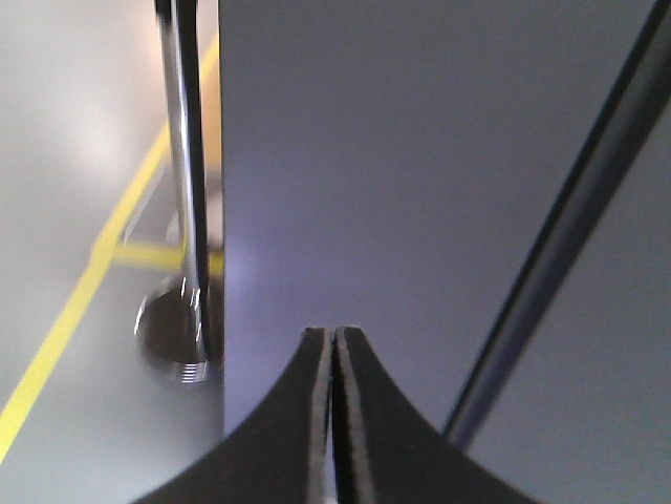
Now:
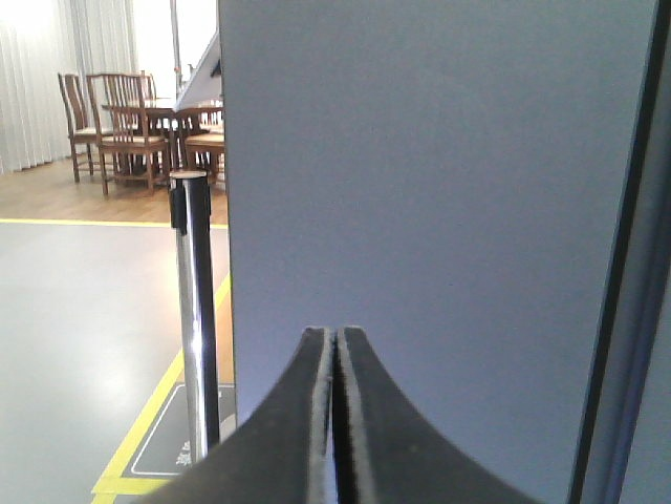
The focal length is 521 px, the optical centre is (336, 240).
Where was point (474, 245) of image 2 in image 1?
[450, 107]
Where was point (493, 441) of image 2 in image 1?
[434, 271]
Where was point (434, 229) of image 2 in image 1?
[414, 88]
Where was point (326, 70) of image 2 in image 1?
out of view
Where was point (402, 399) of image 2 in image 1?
on the gripper
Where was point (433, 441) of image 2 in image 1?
on the gripper
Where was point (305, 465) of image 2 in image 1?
on the gripper
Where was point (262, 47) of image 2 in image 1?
out of view
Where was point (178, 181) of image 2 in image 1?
out of view
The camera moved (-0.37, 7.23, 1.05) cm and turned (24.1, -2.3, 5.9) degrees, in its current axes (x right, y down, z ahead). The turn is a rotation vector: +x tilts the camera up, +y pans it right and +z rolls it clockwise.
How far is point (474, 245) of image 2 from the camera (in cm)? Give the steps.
Match in image 1: (450, 107)
Lens distortion: small
Without the rotation = (450, 107) rotated by (-24.1, 2.3, -5.9) degrees = (467, 317)
Shift in y = 317 - 245 = 72 px
Pixels from centre = 317 - 240 = 77 px
Depth = (focal length · move down - pixels from centre · move ahead) / shift = (521 · 7.23 - 77 · 1.05) / 72 = (3766.83 - 80.85) / 72 = 3685.98 / 72 = 51.2 cm
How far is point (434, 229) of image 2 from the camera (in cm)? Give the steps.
Match in image 1: (414, 88)
Lens distortion: small
Without the rotation = (414, 88) rotated by (-24.1, 2.3, -5.9) degrees = (428, 303)
Shift in y = 303 - 229 = 74 px
Pixels from centre = 303 - 240 = 63 px
Depth = (focal length · move down - pixels from centre · move ahead) / shift = (521 · 7.23 - 63 · 1.05) / 74 = (3766.83 - 66.15) / 74 = 3700.68 / 74 = 50.0 cm
